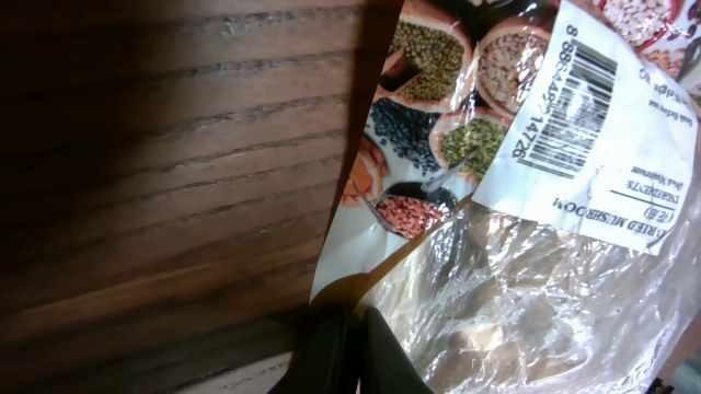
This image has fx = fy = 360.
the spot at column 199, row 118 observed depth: 2.3 inches
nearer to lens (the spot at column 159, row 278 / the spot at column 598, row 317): the spot at column 159, row 278
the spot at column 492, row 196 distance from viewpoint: 3.9 inches
